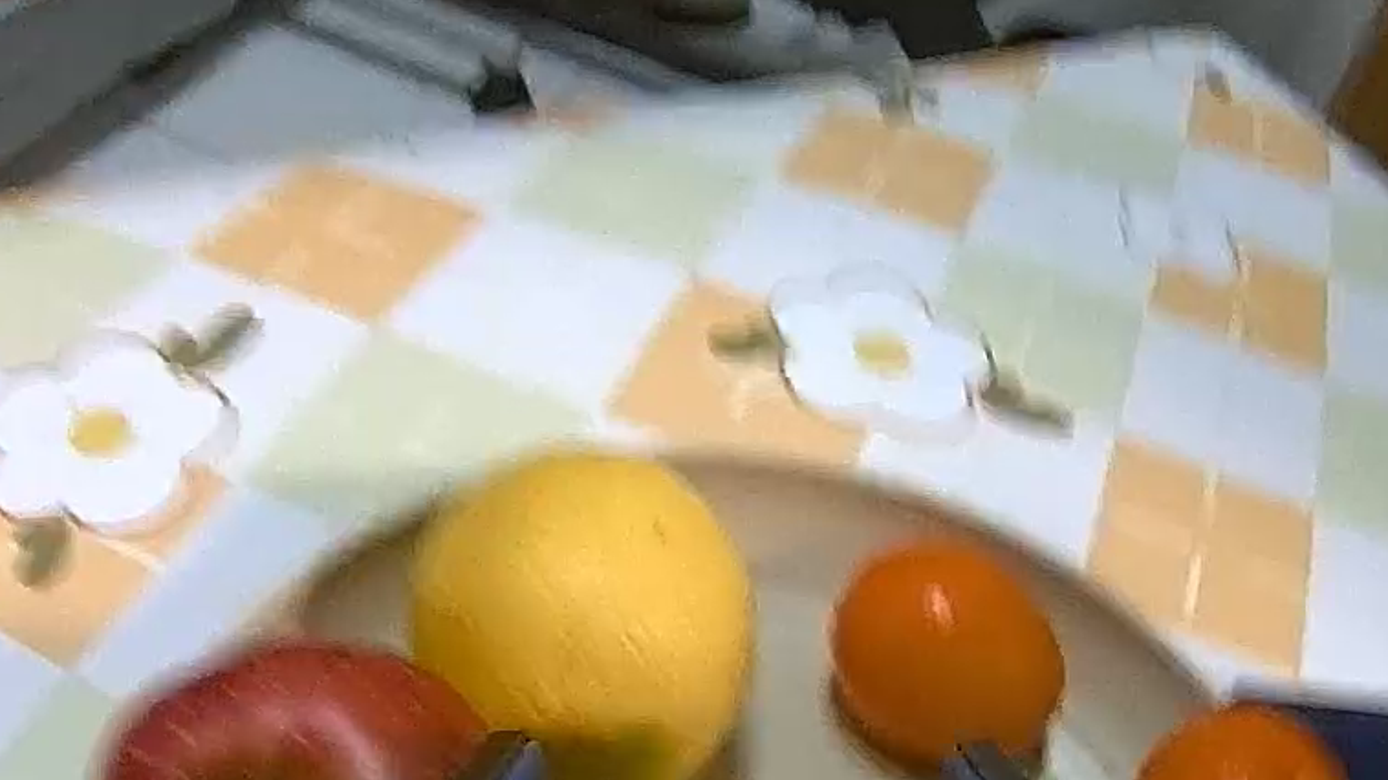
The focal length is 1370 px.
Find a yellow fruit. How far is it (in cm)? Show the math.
Position in the image: (575, 590)
Edges: (468, 487), (720, 742)
Apparent span = √((720 - 468)² + (742 - 487)²) = 359 px
True span ≈ 5.2 cm
Distance from the camera = focal length × true span / apparent span = 1370 × 5.2 / 359 = 19.8 cm
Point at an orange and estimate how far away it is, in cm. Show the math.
Position in the image: (942, 647)
Edges: (833, 665), (1055, 641)
Apparent span = √((1055 - 833)² + (665 - 641)²) = 223 px
True span ≈ 3.8 cm
Distance from the camera = focal length × true span / apparent span = 1370 × 3.8 / 223 = 23.3 cm
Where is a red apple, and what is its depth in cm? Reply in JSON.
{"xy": [290, 729], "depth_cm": 15.5}
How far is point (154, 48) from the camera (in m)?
1.07
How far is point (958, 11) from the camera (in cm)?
108.9
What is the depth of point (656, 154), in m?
0.36
